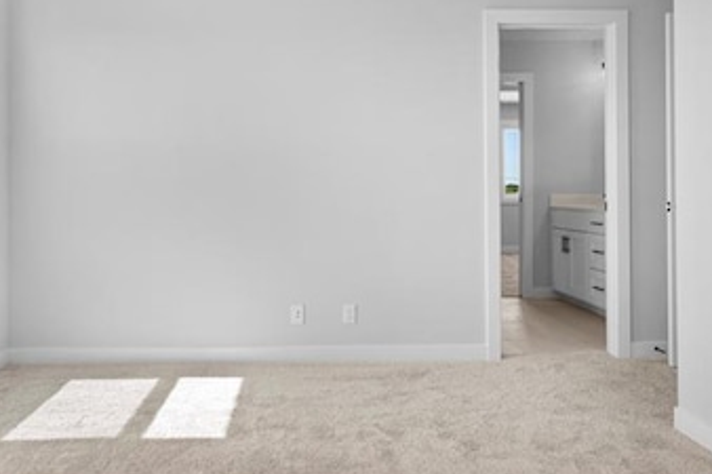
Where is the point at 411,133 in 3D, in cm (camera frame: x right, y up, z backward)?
(34, 64, -406)

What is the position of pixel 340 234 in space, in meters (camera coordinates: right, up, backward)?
(-0.10, 0.02, -4.09)

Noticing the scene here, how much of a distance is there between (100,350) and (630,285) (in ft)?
10.7

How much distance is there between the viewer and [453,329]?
418cm

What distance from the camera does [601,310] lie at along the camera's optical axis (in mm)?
5858

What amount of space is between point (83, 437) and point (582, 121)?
5539mm

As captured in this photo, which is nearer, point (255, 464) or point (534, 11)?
point (255, 464)

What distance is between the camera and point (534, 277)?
21.9 ft

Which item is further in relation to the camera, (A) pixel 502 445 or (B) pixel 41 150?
(B) pixel 41 150

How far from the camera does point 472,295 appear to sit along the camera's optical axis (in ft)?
13.7

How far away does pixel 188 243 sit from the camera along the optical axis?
4.03m

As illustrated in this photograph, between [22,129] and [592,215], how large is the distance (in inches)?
176

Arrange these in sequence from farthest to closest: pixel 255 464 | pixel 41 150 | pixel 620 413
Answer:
1. pixel 41 150
2. pixel 620 413
3. pixel 255 464

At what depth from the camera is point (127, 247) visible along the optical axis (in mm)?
3998

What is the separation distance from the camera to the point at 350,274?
4.12 meters

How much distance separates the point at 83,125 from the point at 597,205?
13.7ft

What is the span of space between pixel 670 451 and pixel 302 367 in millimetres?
1966

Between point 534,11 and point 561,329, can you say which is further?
point 561,329

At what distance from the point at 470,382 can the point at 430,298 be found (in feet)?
2.06

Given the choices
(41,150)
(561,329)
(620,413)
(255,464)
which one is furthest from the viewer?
(561,329)

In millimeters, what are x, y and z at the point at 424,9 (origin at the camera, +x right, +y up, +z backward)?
(414, 1397, -4002)

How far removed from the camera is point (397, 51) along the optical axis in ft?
13.2

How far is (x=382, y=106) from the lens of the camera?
4.04m
